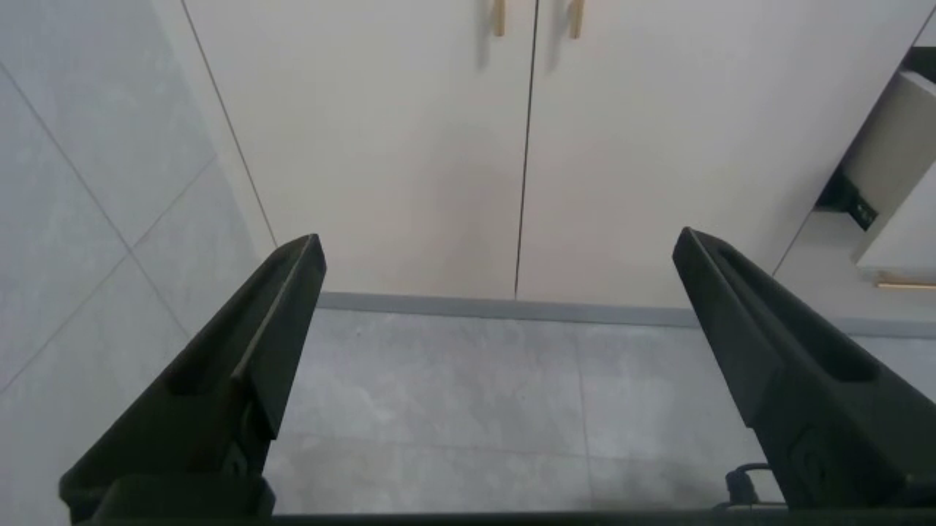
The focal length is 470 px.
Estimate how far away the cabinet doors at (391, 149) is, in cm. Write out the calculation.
True size ≈ 40.7 cm
Edges: (242, 149), (524, 149)
Size in the image = 524 − 242 = 282 px
Distance = focal length × true size ÷ size in the image = 470 × 40.7 ÷ 282 = 67.8 cm
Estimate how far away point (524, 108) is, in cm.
60.1
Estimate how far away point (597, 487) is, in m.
0.760
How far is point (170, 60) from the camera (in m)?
0.577
